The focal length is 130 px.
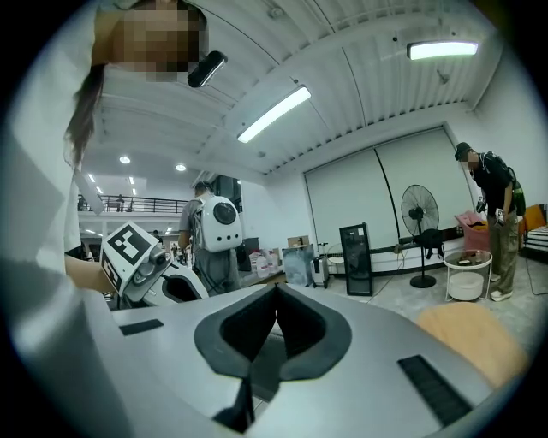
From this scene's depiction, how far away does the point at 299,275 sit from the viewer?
2557mm

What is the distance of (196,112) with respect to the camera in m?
1.420

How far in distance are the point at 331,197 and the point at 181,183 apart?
826.1 cm

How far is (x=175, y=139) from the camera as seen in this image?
5.863 ft

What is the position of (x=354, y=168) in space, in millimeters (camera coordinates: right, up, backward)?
(1803, 1202, -2579)

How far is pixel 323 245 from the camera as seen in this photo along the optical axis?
8.917ft

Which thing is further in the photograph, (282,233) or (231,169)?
(282,233)

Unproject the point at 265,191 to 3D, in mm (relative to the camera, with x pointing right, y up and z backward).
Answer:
(-333, 917, -3986)

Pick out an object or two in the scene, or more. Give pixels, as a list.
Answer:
- standing fan (419, 229)

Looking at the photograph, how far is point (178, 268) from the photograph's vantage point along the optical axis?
0.192m

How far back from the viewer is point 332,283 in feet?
7.620

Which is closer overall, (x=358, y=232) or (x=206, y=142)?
(x=358, y=232)

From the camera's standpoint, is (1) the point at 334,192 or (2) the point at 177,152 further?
(1) the point at 334,192

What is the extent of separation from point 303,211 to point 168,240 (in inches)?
301.59

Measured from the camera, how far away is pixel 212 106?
55.67 inches

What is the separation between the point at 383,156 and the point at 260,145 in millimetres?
2709

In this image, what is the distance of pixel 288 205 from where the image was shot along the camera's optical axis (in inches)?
135.45

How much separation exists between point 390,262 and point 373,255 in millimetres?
397
